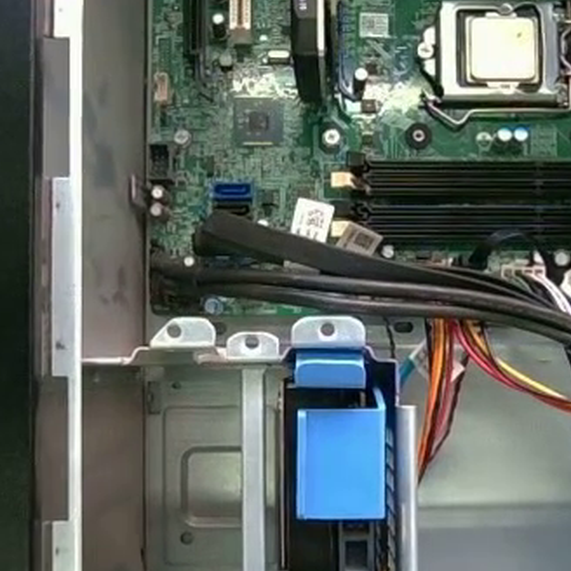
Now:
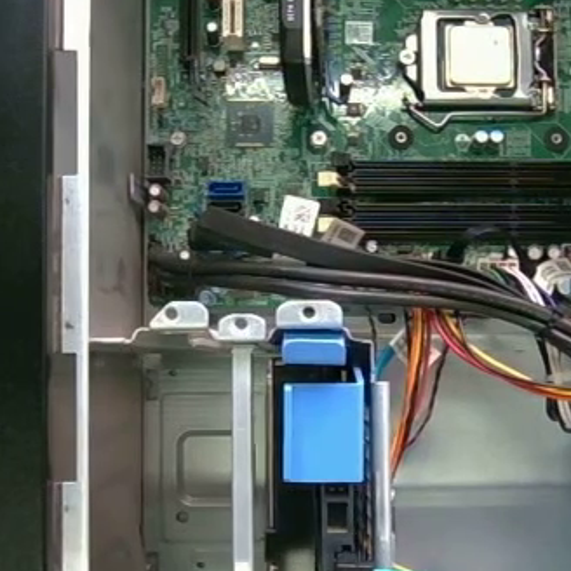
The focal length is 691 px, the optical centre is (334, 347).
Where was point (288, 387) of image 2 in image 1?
[301, 413]
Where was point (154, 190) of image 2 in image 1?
[156, 192]
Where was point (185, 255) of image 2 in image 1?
[189, 261]
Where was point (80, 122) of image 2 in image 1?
[73, 118]
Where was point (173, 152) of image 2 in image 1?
[177, 151]
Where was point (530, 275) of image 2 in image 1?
[557, 283]
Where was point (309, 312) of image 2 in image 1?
[327, 329]
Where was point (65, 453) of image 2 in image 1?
[55, 485]
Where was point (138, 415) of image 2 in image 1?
[139, 430]
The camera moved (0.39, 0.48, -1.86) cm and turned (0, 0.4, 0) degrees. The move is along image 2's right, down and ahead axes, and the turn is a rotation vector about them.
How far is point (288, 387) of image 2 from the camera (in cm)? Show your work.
Same point in image 1: (301, 413)
Lens distortion: small
Without the rotation = (301, 413) rotated by (0, -0.4, 0) degrees = (296, 413)
Disparity in y = 413 − 387 = 26 px
Pixels from centre = 413 − 347 = 66 px
Depth = (focal length × move down − pixels from centre × move ahead) / disparity = (691 × 0.48 − 66 × (-1.86)) / 26 = (331.68 − (-122.76)) / 26 = 454.44 / 26 = 17.5 cm
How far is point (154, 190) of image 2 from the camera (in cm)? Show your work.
Same point in image 1: (156, 192)
Lens distortion: small
Without the rotation = (156, 192) rotated by (0, -0.4, 0) degrees = (151, 192)
Disparity in x = 151 − 154 = -3 px, too small to triangulate
Estimated depth ≈ 31.1 cm
